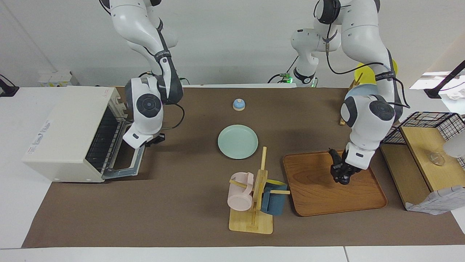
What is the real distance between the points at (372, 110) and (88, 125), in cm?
95.0
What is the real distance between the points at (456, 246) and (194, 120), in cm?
113.7
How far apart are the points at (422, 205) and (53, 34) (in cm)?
234.0
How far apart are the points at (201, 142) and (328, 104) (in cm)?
69.1
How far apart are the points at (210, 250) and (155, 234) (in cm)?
20.7
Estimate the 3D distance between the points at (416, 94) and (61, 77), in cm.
253.4
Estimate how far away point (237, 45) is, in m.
1.736
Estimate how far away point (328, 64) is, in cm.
190.5
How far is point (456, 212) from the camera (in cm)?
86.5
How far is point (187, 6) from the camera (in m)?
1.481
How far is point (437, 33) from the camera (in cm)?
172.3
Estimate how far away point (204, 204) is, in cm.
86.8
